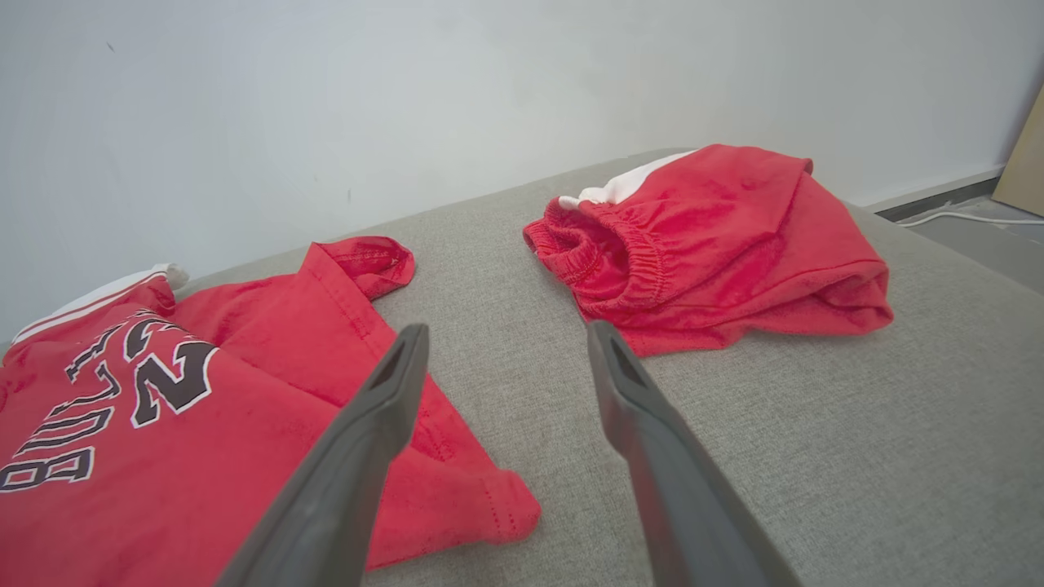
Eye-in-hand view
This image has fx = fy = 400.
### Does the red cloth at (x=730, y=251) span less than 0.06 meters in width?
no

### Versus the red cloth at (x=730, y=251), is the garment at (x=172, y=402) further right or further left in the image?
left

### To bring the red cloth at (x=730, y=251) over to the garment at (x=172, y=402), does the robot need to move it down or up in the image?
down

